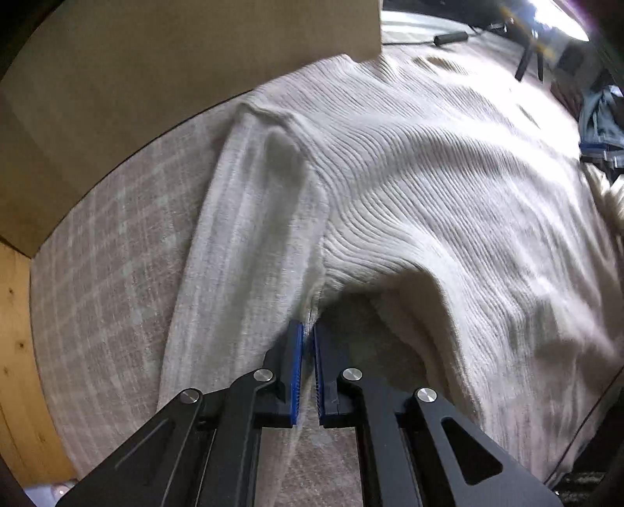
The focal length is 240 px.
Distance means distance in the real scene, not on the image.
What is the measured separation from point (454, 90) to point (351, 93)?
0.122 m

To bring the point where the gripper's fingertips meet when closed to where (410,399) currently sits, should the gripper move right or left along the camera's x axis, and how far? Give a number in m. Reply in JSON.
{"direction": "right", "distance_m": 0.034}

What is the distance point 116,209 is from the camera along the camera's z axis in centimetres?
20.5

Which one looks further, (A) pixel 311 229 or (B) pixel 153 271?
(B) pixel 153 271

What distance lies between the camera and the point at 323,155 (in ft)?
0.448

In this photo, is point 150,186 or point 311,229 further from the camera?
point 150,186

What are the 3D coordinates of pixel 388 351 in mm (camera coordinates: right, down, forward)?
(46, 52, 130)

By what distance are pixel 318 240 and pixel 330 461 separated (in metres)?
0.163

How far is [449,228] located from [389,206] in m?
0.044

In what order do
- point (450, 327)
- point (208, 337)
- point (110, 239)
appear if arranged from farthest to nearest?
point (110, 239) → point (208, 337) → point (450, 327)

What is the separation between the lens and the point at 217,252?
5.85 inches

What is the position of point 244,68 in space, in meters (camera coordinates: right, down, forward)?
(-0.069, -0.208, 0.187)

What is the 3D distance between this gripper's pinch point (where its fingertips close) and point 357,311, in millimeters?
29

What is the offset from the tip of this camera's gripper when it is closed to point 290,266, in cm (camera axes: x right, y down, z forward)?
(-0.9, -3.3, -0.8)

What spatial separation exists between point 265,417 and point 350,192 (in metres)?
0.119

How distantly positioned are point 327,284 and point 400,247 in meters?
0.042

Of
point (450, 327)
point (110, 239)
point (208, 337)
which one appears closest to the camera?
point (450, 327)

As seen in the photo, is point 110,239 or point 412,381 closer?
point 412,381

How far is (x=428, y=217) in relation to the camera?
135mm

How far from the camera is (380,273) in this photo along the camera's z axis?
112mm

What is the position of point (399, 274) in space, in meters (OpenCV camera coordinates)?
(0.043, 0.005, 0.109)

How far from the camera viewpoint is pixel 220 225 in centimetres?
15.3

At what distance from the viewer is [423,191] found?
0.139m

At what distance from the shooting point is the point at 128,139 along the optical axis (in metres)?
0.187

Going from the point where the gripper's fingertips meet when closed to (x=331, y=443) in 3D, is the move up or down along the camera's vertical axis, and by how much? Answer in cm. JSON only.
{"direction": "down", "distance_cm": 9.7}

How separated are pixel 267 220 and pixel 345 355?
0.091 meters

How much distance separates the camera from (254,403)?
63mm
